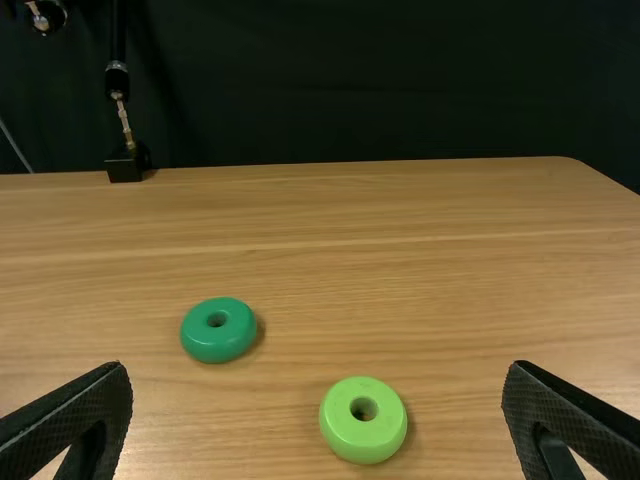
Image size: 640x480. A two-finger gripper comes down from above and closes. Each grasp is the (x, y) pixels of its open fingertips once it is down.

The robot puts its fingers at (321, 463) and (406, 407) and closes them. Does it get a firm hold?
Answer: Yes

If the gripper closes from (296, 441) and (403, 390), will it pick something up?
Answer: Yes

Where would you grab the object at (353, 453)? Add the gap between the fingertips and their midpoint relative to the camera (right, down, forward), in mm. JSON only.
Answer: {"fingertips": [[303, 417], [423, 437]], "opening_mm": 75, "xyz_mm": [30, 115, 240]}

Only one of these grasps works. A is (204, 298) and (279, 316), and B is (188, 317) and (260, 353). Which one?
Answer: B

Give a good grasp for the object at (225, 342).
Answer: [[168, 349], [269, 323]]

